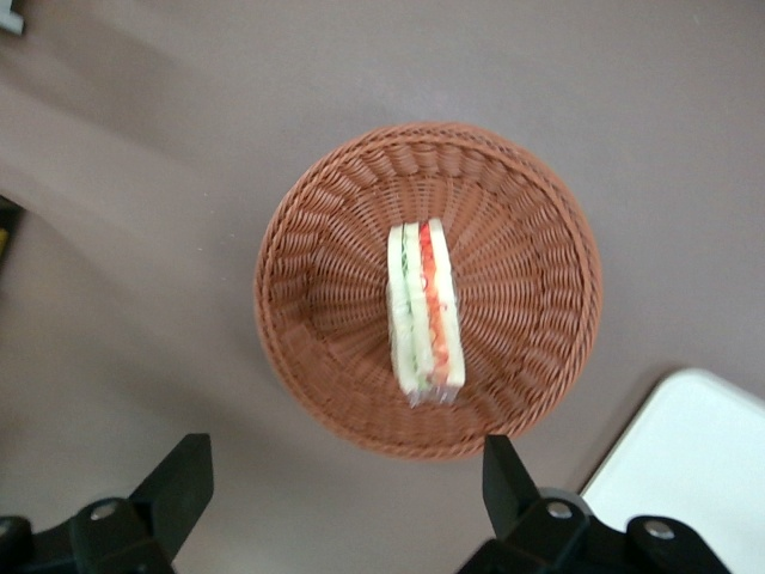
Q: How much must you move, and which ways, to put your fingers on the basket at (x=525, y=239)? Write numbers in words.
A: Right: fourteen centimetres / up: six centimetres / forward: twenty-seven centimetres.
Q: how much further forward from fingertips to the sandwich at (x=426, y=313)
Write numbers in words.
A: Nineteen centimetres.
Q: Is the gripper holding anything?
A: No, its two fingers are apart with nothing between them.
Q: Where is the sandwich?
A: In the round woven basket
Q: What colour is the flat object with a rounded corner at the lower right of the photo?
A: White
